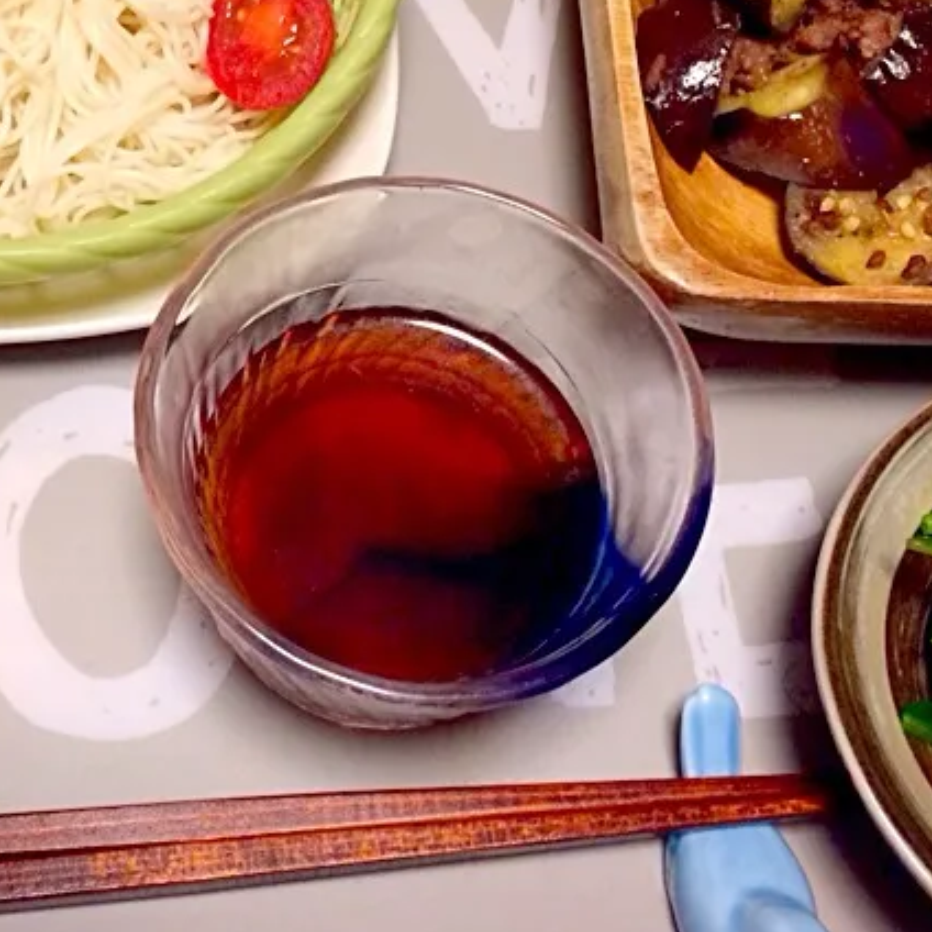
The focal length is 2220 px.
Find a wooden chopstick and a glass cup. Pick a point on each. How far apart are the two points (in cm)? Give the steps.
Wooden chopstick: pixel (203, 845), depth ≈ 40.0 cm
Glass cup: pixel (484, 297), depth ≈ 42.6 cm
Gap across the image ≈ 11.2 cm
Depth gap = 42.6 − 40.0 = 2.6 cm
Total distance = √(gap across the image² + depth gap²) = √(11.2² + 2.6²) = 11.5 cm
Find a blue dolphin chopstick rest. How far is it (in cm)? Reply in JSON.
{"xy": [746, 884], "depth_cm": 39.9}
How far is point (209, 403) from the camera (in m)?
0.410
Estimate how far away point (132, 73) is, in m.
0.464
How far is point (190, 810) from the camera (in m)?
0.404
